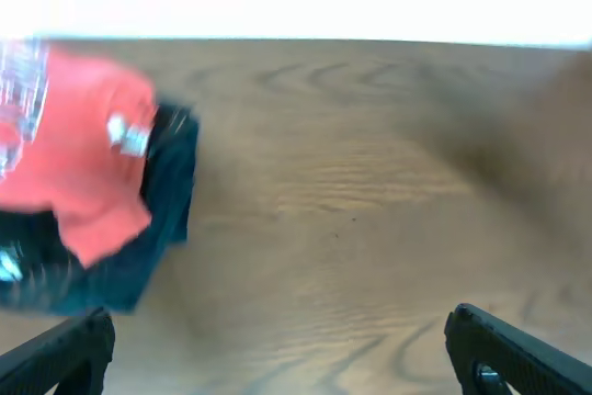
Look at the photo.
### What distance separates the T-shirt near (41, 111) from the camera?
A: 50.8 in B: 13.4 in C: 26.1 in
B: 13.4 in

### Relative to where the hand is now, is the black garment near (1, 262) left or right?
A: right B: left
B: left

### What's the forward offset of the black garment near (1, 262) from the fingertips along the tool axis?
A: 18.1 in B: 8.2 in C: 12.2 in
B: 8.2 in

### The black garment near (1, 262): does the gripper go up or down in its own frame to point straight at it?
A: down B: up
A: down

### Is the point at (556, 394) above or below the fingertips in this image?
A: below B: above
A: below

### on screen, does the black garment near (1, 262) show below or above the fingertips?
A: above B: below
A: above

